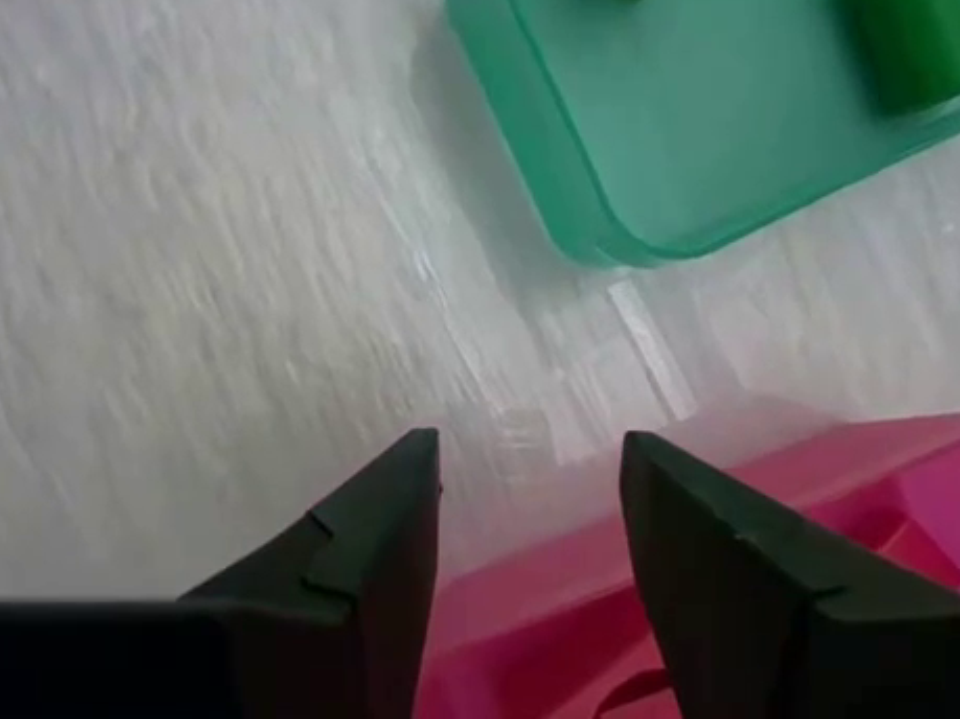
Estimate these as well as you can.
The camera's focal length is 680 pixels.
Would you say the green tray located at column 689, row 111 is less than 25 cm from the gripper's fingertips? yes
